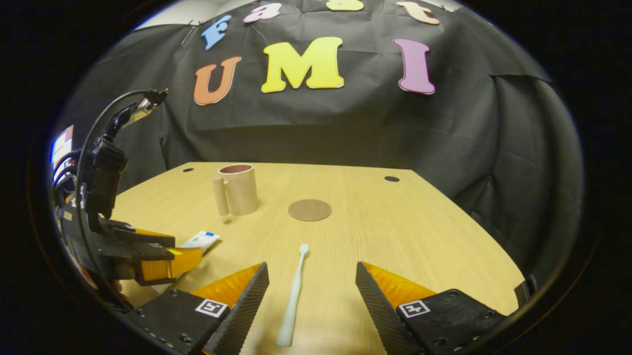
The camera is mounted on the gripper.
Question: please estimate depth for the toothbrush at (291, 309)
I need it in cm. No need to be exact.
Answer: The toothbrush at (291, 309) lies at roughly 14 cm from the camera.

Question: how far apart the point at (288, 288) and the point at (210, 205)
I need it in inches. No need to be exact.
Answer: The direct distance between the point at (288, 288) and the point at (210, 205) works out to 12 in.

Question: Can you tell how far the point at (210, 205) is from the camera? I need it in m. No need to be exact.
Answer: The point at (210, 205) has a depth from the camera of 0.36 m.

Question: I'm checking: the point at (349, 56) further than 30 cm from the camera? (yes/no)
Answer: yes

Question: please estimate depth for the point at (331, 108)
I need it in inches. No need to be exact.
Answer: The z-distance from the camera to the point at (331, 108) is 24 in.

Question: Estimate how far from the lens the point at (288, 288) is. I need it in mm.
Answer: The estimated depth of the point at (288, 288) from the camera is 172 mm.

